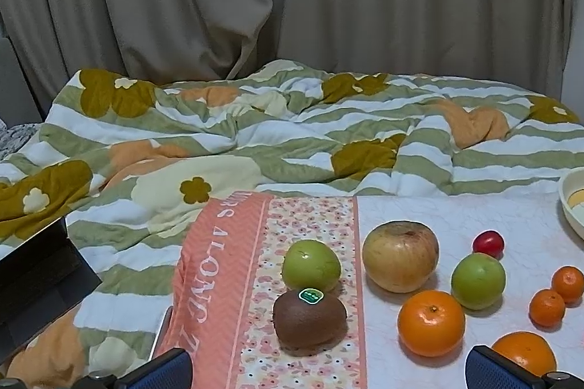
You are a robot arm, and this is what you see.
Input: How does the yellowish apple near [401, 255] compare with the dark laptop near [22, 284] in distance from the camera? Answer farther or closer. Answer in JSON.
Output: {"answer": "closer"}
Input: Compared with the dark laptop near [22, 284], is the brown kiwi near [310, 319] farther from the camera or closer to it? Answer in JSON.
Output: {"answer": "closer"}
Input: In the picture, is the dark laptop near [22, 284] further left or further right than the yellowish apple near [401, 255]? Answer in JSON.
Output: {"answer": "left"}
